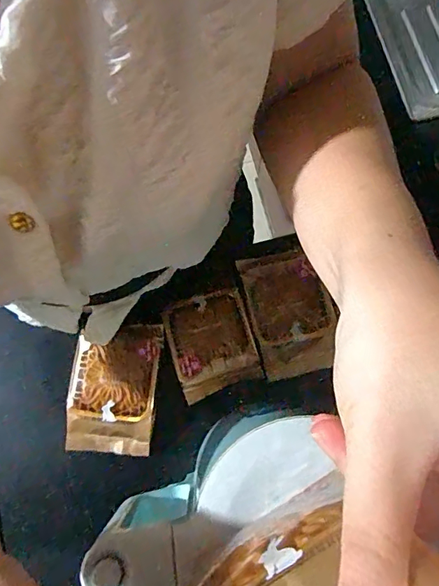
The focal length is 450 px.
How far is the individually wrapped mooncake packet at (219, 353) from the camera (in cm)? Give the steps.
Edge pixels: (196, 296), (225, 387)
Real size ~ 10.3 cm
Size in pixels = sqrt((225 - 196)**2 + (387 - 296)**2) = 96 px
Distance from the camera = focal length * real size / size in pixels = 450 * 10.3 / 96 = 48.3 cm
